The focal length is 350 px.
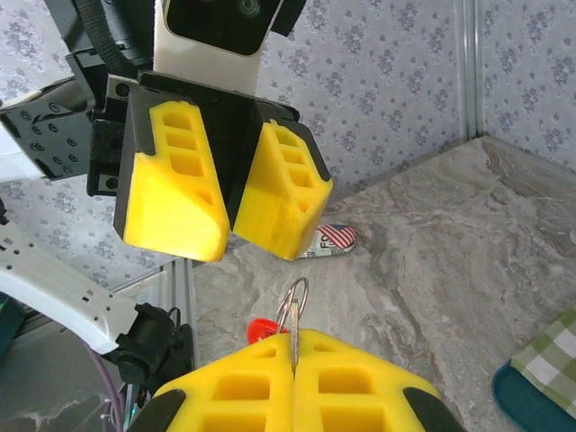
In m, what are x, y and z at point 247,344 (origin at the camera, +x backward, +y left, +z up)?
(-0.564, 0.068, -0.206)

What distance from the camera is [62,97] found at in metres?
0.240

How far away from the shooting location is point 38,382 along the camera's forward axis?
0.644 meters

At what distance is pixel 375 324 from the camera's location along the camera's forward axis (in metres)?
0.515

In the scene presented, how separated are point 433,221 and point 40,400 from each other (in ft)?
2.509

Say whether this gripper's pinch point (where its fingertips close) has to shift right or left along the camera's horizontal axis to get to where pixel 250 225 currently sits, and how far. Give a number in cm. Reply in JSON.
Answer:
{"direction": "left", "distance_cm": 1.8}

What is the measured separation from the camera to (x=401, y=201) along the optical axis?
2.326 feet

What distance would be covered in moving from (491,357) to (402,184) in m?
0.407

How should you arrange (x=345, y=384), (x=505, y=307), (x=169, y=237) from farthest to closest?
(x=505, y=307)
(x=169, y=237)
(x=345, y=384)

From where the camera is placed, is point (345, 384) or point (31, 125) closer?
point (345, 384)

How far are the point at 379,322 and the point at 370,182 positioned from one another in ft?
1.371

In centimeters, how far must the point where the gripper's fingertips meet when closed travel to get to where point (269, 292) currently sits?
55.2

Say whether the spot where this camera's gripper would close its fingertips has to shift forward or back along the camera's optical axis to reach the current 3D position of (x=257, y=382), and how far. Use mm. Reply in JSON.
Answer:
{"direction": "back", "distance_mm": 21}

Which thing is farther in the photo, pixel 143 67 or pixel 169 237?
pixel 143 67

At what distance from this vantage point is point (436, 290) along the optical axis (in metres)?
0.524

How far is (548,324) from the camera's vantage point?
0.435m

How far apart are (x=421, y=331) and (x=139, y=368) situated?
0.380 meters

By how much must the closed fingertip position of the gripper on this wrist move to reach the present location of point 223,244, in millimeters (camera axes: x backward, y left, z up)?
(-15, 21, 27)

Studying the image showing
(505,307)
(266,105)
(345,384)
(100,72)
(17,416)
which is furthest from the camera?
(17,416)

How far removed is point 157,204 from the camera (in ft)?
0.360

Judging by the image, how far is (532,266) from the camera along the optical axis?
50.3 centimetres

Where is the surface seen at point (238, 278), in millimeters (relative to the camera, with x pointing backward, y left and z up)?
(-691, 100, -122)

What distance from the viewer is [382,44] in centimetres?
68.9

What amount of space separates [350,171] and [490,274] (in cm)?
39.1

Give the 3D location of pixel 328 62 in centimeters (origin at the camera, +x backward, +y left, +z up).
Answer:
(-67.9, -7.7, 29.9)

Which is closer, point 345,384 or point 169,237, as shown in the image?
point 345,384

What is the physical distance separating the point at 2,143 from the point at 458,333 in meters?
0.525
